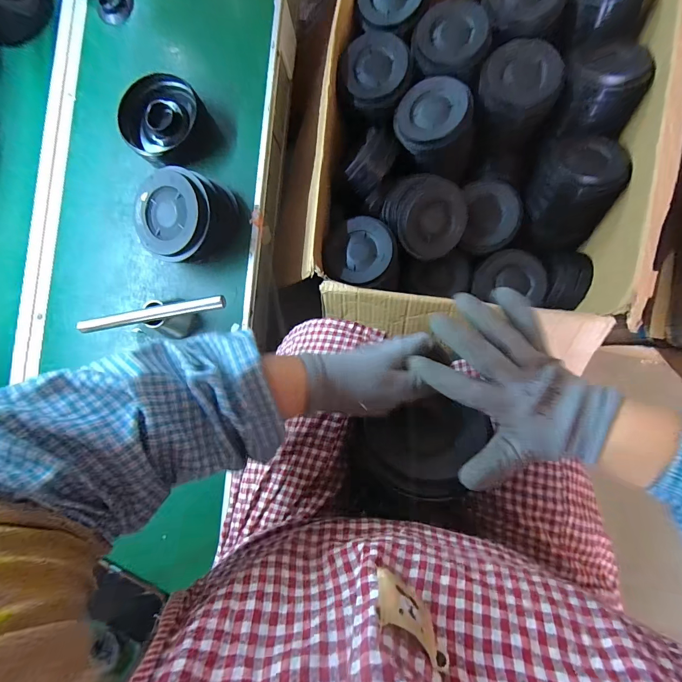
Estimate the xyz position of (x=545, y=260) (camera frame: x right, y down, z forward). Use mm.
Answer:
(356, -141, 596)

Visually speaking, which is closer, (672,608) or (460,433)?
(460,433)

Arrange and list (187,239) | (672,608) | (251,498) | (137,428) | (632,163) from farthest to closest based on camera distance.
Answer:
1. (672,608)
2. (632,163)
3. (187,239)
4. (251,498)
5. (137,428)

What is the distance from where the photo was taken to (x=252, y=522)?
37.6 centimetres

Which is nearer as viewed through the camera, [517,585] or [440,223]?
[517,585]

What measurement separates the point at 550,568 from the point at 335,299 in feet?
1.34

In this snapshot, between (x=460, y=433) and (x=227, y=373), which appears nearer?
(x=227, y=373)

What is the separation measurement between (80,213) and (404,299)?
53.8cm

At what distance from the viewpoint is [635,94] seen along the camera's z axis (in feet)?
1.74

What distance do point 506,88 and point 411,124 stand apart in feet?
0.51

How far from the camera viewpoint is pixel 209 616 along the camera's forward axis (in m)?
0.19

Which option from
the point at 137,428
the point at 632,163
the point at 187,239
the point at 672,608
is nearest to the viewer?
the point at 137,428

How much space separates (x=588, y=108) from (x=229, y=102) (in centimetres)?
57.0

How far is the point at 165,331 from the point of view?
1.613ft

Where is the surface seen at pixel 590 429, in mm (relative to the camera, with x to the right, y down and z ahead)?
(194, 69, 265)

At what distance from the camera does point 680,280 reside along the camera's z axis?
75.1cm

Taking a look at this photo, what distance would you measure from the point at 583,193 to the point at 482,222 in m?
0.15

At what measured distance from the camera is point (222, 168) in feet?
1.70

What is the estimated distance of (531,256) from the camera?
60.4 cm

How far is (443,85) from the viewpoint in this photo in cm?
54.1

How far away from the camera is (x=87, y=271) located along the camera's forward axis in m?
0.55

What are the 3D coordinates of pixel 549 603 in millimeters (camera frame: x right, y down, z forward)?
(125, 157, 204)

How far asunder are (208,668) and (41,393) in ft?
0.58
